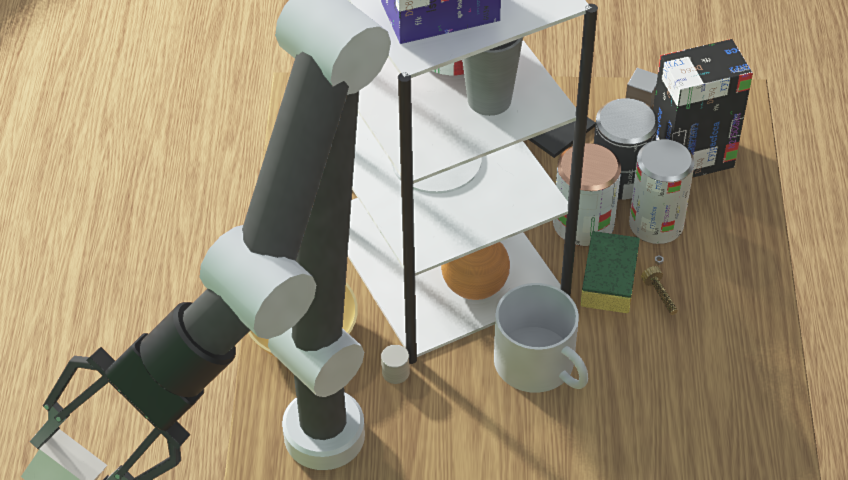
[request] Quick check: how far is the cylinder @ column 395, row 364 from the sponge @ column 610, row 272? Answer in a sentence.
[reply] A straight line from the cylinder @ column 395, row 364 to the sponge @ column 610, row 272 would be 0.28 m long.
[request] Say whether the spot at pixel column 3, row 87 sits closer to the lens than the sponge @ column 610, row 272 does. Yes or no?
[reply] no
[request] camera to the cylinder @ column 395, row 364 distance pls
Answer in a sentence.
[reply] The depth of the cylinder @ column 395, row 364 is 1.91 m.
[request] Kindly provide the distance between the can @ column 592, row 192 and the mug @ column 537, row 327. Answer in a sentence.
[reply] The straight-line distance between the can @ column 592, row 192 and the mug @ column 537, row 327 is 0.17 m.
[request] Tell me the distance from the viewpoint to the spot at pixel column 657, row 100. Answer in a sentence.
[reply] The range from the camera to the spot at pixel column 657, row 100 is 2.07 m.
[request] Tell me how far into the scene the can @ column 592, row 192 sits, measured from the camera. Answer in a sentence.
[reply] The distance from the camera to the can @ column 592, row 192 is 1.97 m.
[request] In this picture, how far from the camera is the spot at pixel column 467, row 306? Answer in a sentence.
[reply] The spot at pixel column 467, row 306 appears at a camera distance of 1.99 m.
